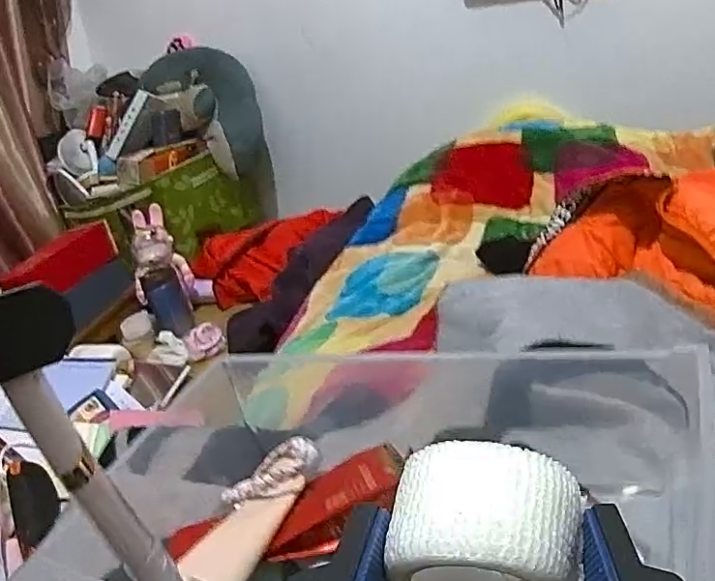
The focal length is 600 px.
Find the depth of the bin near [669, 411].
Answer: 22.8 cm.
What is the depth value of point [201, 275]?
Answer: 137.4 cm.
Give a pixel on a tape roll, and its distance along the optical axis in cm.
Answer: [486, 532], 9.5 cm
